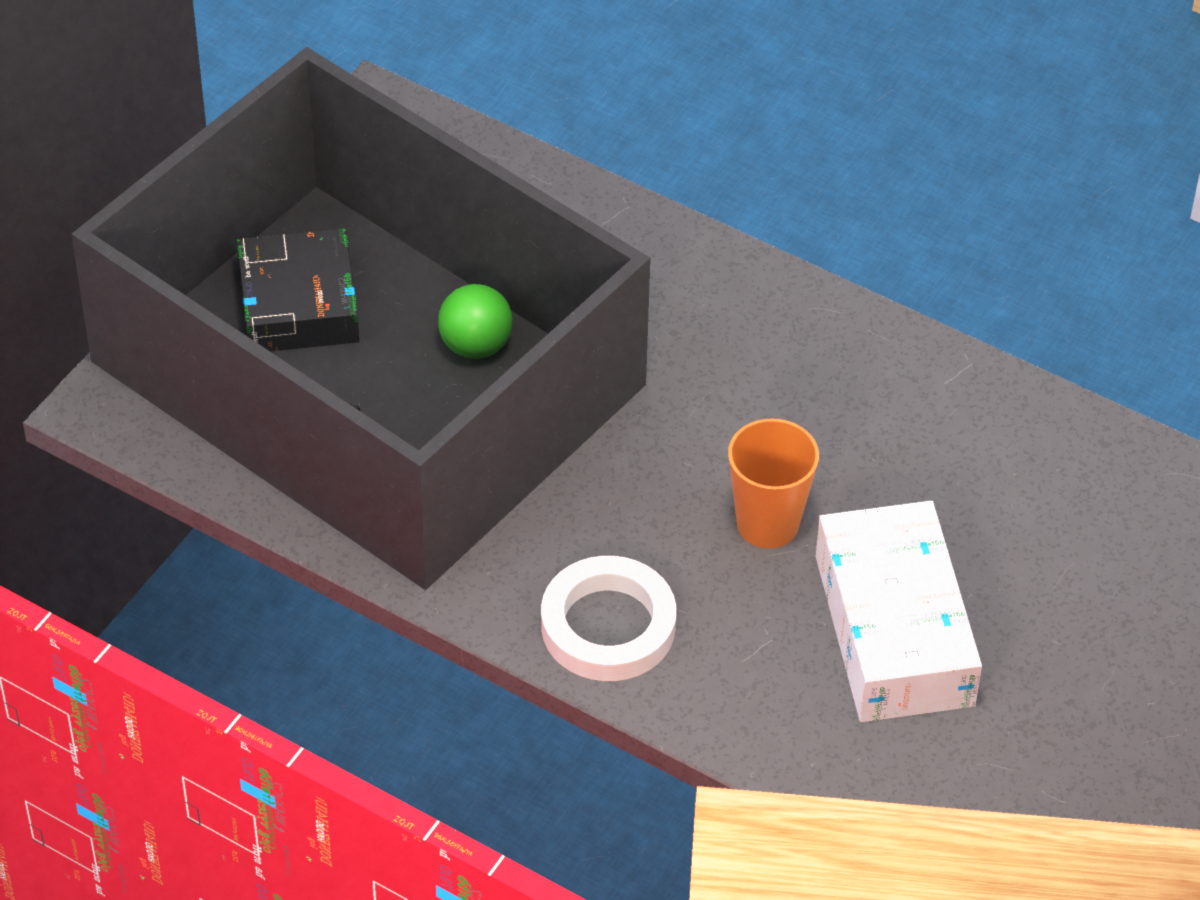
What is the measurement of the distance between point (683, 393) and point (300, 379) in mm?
391

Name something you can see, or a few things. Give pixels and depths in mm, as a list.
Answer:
- ball (475, 321): 3106 mm
- box (298, 290): 3151 mm

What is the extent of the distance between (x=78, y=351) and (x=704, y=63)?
120.5cm

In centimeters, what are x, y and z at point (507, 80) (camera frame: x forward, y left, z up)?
(450.4, 11.9, 47.5)

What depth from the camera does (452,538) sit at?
2983mm

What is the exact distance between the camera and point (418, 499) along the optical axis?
290.0 cm

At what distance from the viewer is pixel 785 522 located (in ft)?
9.83

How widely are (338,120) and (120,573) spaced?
90.7cm

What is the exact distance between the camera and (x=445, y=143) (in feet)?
10.15

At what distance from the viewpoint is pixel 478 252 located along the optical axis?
10.391 ft

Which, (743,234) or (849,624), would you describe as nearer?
(849,624)

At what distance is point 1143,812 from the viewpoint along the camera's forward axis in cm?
286.1

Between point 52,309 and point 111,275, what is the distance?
20.61 inches

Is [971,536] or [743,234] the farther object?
[743,234]

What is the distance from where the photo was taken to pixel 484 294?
10.227ft

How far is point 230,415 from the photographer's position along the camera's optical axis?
3.03 meters

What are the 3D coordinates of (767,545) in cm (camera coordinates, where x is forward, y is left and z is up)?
(302.3, -14.5, -8.2)

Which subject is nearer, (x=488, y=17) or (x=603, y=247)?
(x=603, y=247)
